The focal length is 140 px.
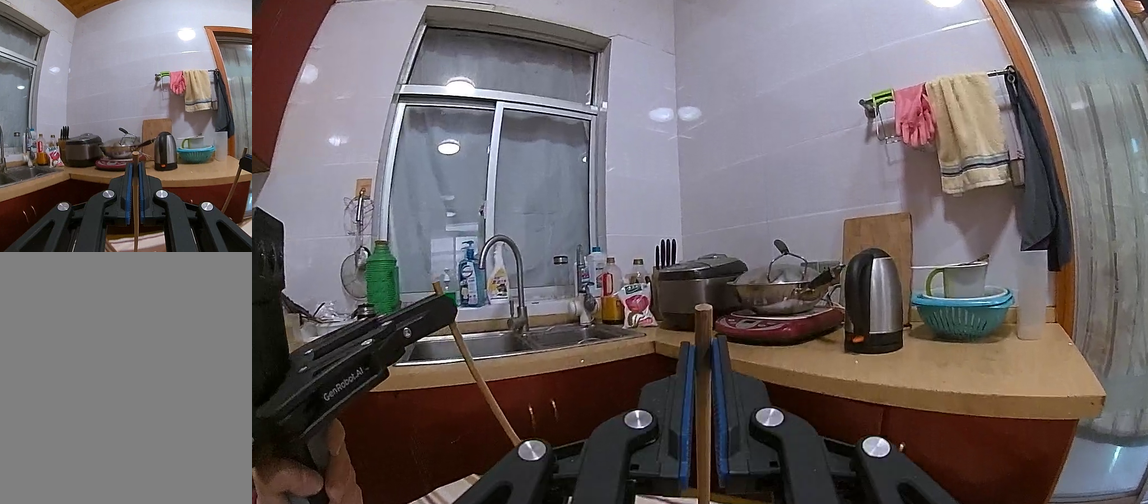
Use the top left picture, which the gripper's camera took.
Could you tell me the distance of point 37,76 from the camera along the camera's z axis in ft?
4.30

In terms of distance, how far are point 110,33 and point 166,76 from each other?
955 millimetres

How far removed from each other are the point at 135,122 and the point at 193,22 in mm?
1279

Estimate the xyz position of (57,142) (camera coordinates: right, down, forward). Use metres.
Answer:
(-0.629, 0.150, 1.221)

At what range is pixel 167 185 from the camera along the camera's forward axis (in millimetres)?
641

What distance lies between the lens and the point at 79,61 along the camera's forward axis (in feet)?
5.45

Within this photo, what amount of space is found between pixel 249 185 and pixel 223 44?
1512mm

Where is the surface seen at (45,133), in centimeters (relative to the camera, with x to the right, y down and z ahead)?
(-84.5, 7.2, 134.4)

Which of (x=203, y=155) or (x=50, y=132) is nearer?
(x=203, y=155)

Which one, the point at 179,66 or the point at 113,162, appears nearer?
the point at 113,162

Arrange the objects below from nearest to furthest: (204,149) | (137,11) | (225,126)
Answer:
(204,149) < (225,126) < (137,11)

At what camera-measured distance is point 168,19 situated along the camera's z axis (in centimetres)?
125.3

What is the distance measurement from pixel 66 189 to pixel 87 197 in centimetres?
14.8

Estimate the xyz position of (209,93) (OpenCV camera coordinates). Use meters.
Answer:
(0.681, -0.271, 1.020)

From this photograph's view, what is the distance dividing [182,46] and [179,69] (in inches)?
10.39

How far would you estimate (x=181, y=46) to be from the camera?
3.914 feet

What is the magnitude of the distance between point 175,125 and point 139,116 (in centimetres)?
33.0

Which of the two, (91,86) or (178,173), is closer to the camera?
(178,173)

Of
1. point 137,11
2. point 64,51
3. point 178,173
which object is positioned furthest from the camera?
point 64,51

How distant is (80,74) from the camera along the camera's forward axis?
5.355 feet

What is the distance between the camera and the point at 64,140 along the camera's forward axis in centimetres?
124.5

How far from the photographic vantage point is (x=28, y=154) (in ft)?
3.31

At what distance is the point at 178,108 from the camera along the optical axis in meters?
1.19
